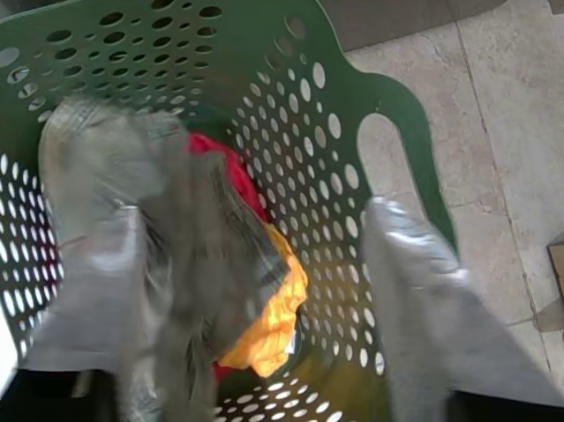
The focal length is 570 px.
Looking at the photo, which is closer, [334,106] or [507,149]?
[334,106]

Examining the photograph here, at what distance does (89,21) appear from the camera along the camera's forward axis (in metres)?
0.407

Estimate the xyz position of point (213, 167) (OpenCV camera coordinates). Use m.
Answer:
(-0.075, -0.046, 0.612)

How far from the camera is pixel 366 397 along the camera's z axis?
489 mm

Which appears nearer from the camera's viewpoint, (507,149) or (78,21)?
(78,21)

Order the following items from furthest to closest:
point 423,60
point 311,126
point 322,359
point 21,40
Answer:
1. point 423,60
2. point 322,359
3. point 311,126
4. point 21,40

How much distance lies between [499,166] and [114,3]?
1.891 feet

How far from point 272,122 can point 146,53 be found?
0.465 feet

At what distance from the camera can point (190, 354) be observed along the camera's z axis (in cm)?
55.0

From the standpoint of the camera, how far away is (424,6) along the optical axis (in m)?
0.662

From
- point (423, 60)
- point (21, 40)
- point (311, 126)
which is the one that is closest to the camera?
point (21, 40)

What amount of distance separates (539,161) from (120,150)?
1.858 ft

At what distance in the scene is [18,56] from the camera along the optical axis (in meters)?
0.401

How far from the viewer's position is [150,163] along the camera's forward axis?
0.576 meters

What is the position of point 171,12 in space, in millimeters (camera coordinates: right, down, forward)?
(-87, -154, 443)

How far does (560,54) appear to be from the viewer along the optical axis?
84.2cm

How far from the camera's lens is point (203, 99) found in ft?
2.025

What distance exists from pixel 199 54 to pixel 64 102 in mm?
133

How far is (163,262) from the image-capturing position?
52.3 centimetres

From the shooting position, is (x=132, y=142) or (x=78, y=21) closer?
(x=78, y=21)

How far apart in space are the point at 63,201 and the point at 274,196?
23.2 centimetres

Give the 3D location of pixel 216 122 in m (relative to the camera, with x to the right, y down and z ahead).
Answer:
(-0.077, -0.101, 0.658)

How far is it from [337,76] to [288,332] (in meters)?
0.315
